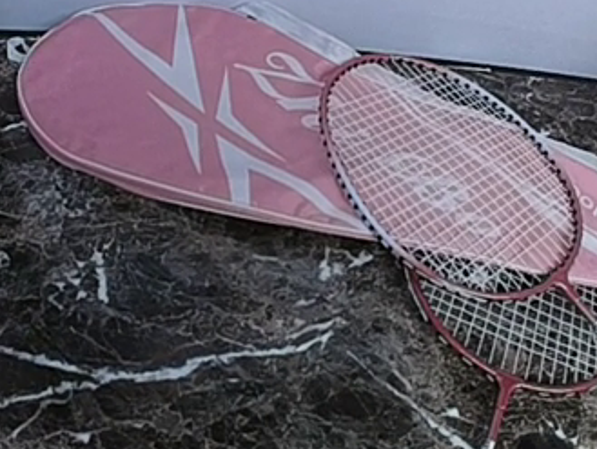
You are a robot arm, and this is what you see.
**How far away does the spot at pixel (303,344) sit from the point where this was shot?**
It's 38.6 centimetres away.

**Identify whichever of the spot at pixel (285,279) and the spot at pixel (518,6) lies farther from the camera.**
The spot at pixel (518,6) is further.

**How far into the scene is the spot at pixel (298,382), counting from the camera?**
Depth: 37.0 centimetres.

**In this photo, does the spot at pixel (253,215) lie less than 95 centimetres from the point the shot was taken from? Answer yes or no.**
Yes.

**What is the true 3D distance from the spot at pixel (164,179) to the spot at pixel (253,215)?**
Approximately 6.7 centimetres.

